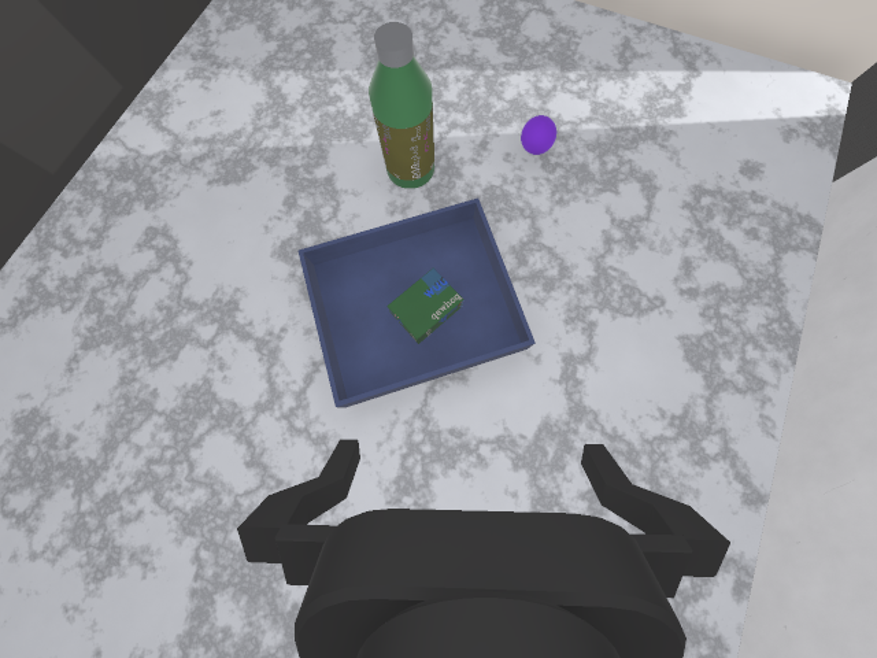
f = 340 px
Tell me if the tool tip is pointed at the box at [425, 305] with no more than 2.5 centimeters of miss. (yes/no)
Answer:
no
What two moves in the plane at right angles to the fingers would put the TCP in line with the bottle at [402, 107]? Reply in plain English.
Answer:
To aim the arm at the bottle at [402, 107], jog it 5.4 centimeters left and 18.6 centimeters up.
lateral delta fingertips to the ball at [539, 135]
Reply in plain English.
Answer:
Measured sideways from the fingers, the position of the ball at [539, 135] is 8.6 centimeters right.
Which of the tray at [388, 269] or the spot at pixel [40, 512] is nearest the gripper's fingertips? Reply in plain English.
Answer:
The jaws are nearer to one of the tray at [388, 269] and the spot at pixel [40, 512], namely the tray at [388, 269].
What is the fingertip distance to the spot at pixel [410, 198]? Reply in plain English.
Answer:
The straight-line distance between the gripper tips and the spot at pixel [410, 198] is 32.1 centimeters.
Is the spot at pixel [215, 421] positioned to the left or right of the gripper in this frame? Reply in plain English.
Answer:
Aligning the TCP with the spot at pixel [215, 421] requires a shift to the left.
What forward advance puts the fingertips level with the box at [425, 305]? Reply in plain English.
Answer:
The along-axis distance from the fingertips to the box at [425, 305] works out to 19.3 centimeters.
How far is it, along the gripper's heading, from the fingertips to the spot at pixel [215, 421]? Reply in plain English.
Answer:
The remaining forward travel before the fingers are even with the spot at pixel [215, 421] is 14.5 centimeters.
